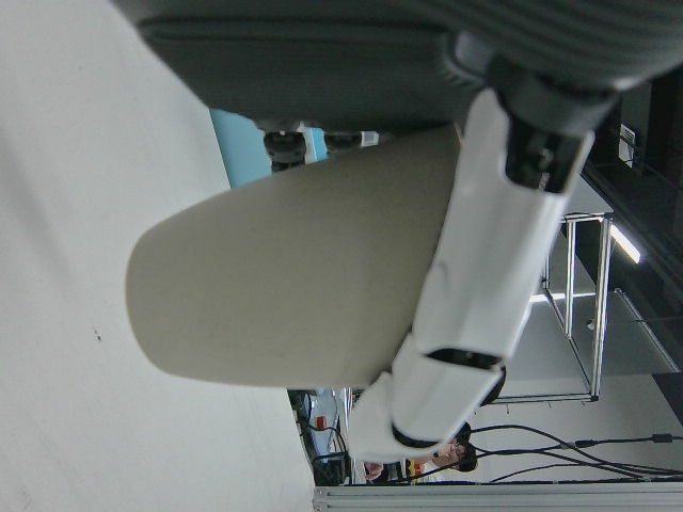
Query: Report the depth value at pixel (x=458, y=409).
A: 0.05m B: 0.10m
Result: B: 0.10m
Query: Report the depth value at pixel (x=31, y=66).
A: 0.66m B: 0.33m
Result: B: 0.33m
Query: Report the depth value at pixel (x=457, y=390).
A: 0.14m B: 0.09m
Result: B: 0.09m
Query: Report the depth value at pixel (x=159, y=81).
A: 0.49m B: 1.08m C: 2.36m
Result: A: 0.49m
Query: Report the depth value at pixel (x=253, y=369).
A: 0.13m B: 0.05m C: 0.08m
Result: A: 0.13m
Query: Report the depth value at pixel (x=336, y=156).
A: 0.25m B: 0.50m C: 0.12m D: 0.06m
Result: C: 0.12m
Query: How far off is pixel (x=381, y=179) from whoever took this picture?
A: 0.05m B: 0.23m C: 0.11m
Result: C: 0.11m
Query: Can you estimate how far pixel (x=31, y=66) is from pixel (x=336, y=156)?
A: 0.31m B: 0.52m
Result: A: 0.31m
